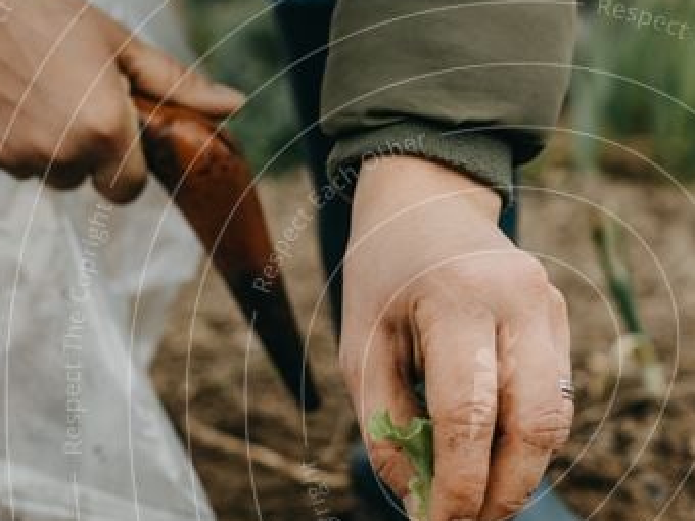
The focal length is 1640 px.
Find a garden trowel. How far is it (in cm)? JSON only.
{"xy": [227, 225], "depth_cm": 86.6}
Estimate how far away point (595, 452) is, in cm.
111.9
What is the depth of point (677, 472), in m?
1.090
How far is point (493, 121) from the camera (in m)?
0.738
